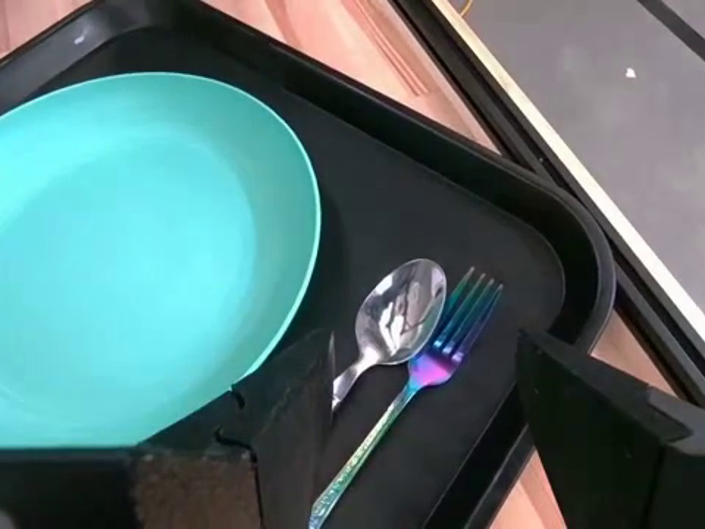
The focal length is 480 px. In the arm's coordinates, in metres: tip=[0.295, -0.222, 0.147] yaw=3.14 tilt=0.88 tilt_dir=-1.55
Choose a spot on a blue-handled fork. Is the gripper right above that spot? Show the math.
Blue-handled fork: at (451, 331)
Going straight down, the gripper lands at: (412, 451)
Error right in the image ≈ 0.023 m
Error up in the image ≈ 0.060 m
Image right, in the arm's axes = (cos(yaw), sin(yaw)) = (cos(3.14), sin(3.14)) = (-1.000, 0.002)
Image up, in the arm's axes = (-sin(yaw), cos(yaw)) = (-0.002, -1.000)
Move = error right × image right + error up × image up = 0.023 × (-1.000, 0.002) + 0.060 × (-0.002, -1.000) = (-0.023, -0.060) m
Target = tip + move = (0.295, -0.222) + (-0.023, -0.060) = (0.272, -0.282) m
Distance to move = √((-0.023)² + (-0.060)²) = 0.064 m
Lined up (within 0.02 m)? 0.064 ≥ 0.02, so no
